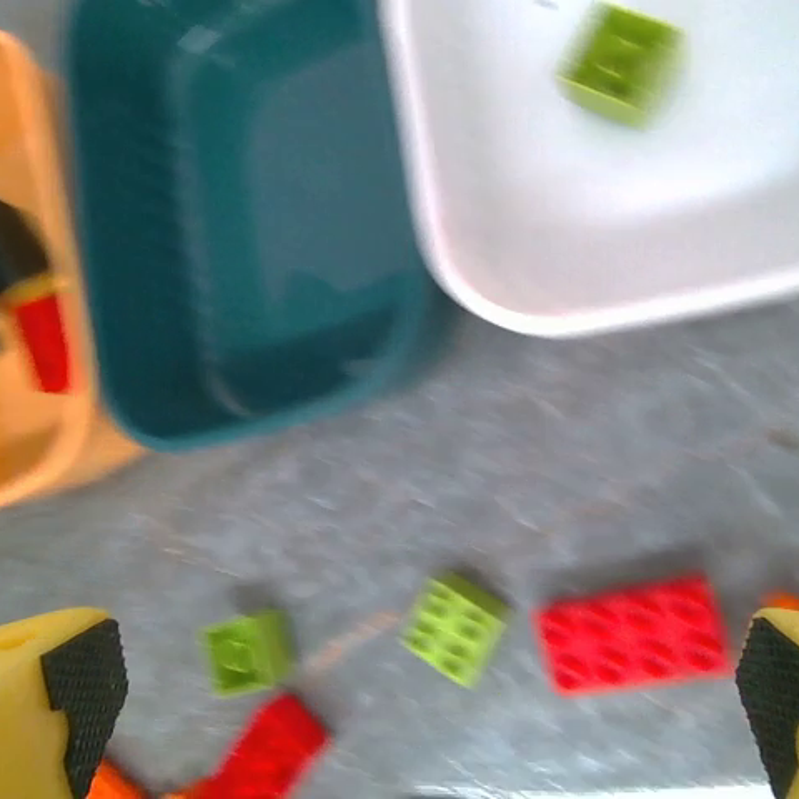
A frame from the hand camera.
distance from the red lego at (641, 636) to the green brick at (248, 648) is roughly 17.4 cm
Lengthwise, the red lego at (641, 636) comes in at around 6.4 cm.
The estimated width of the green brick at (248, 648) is 3.8 cm.
